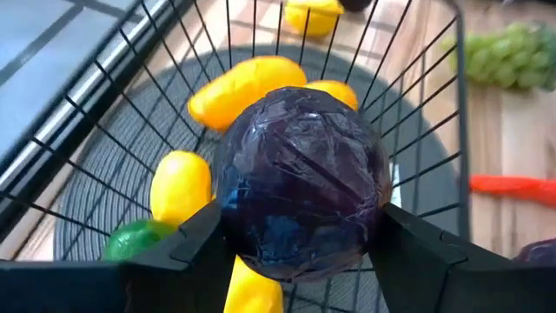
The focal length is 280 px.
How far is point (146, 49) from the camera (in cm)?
32.6
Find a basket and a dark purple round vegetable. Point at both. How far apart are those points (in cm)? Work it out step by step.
Basket: at (460, 87), depth: about 17.0 cm
Dark purple round vegetable: at (300, 191), depth: about 7.5 cm
Offset across the image: about 11.7 cm
Depth offset = 17.0 - 7.5 = 9.5 cm
Distance = sqrt(offset across the image^2 + depth offset^2) = sqrt(11.7^2 + 9.5^2) = 15.1 cm
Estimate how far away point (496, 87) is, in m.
0.33
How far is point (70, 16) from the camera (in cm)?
155.8
